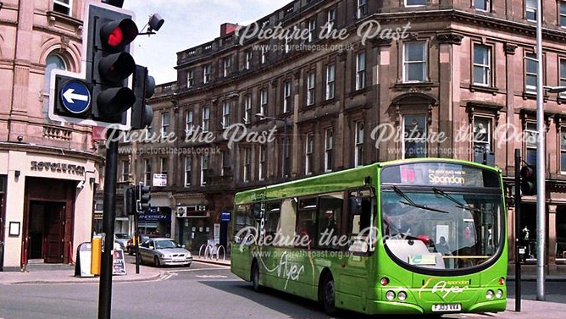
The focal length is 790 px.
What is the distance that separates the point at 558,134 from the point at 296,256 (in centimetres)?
2583

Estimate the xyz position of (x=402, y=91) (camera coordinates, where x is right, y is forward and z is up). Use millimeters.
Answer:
(5822, 38205, 3314)

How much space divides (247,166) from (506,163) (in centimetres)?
2095

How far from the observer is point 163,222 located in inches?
2545

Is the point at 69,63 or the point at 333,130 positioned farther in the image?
the point at 333,130

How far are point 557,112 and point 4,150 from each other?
26.9 m

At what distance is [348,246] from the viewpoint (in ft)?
52.1

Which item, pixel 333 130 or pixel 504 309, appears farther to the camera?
pixel 333 130

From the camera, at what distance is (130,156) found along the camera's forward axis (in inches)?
2736

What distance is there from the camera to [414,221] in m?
14.7

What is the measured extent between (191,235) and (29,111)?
103 ft

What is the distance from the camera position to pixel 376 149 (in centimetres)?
3850

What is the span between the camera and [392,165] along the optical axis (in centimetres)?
1511

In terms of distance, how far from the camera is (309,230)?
18525mm

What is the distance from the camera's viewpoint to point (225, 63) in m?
58.6

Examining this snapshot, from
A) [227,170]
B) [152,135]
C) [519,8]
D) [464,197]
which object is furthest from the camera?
[152,135]

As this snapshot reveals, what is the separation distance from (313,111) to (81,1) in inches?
672

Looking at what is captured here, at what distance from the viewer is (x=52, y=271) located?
30.5 meters

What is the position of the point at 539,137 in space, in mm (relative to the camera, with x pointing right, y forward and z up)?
(6834, 20675, 584)

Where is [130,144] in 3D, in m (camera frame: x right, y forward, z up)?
(-13.14, 68.59, 1.33)

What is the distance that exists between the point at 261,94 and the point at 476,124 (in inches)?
729

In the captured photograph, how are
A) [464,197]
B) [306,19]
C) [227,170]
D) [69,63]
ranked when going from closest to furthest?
[464,197] < [69,63] < [306,19] < [227,170]

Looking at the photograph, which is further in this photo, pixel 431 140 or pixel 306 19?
pixel 306 19
